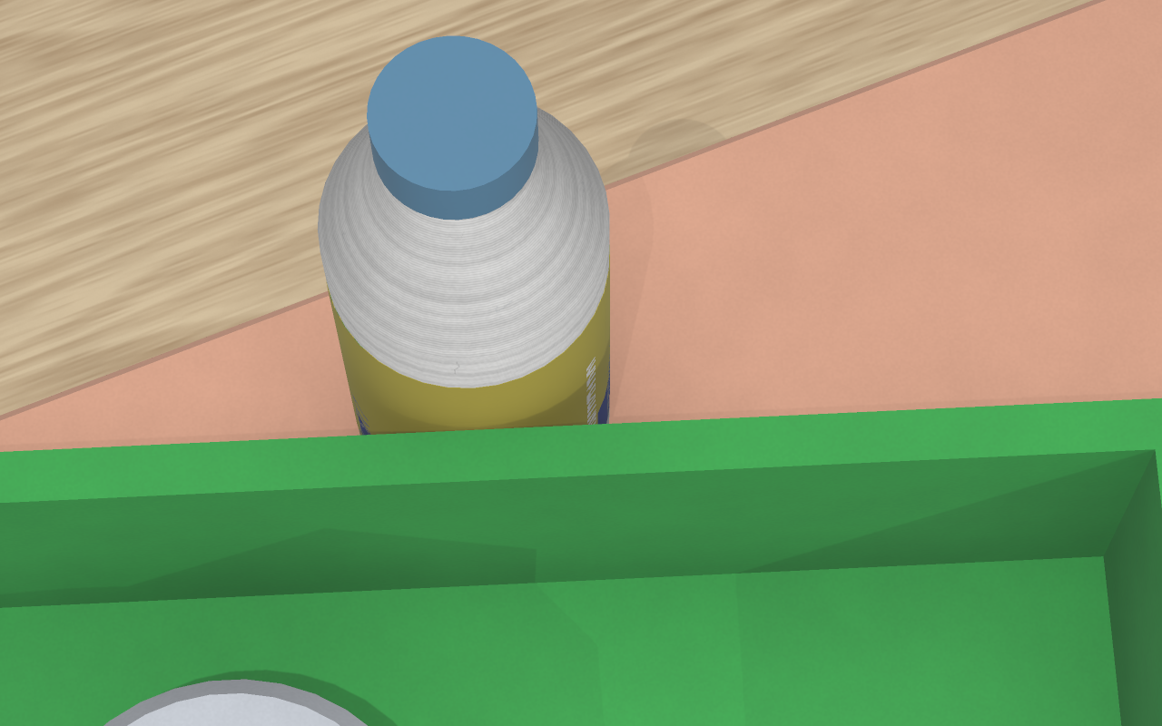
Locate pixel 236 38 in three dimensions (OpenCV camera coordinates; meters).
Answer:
(-0.166, -0.156, 1.580)

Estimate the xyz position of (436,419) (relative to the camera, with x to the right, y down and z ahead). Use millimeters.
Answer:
(-29, 11, 647)

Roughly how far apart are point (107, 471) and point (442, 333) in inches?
3.22

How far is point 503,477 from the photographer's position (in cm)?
64.5

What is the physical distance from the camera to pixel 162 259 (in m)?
1.54

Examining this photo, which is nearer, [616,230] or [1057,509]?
[1057,509]

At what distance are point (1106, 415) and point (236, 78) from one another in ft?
3.19

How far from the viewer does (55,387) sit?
4.981 feet

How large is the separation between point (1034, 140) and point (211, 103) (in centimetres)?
86.7

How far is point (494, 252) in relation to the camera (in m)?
0.59

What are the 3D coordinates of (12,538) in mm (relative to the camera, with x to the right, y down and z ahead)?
(-115, 36, 666)

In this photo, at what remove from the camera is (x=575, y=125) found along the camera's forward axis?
1563 millimetres

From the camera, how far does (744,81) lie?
1.57 meters

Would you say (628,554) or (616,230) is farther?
(616,230)

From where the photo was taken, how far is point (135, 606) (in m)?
0.71

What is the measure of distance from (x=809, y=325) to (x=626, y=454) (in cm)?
10.2

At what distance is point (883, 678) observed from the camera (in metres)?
0.70

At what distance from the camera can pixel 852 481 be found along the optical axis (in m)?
0.66

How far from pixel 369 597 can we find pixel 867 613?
4.25 inches

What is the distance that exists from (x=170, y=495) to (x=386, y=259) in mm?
77
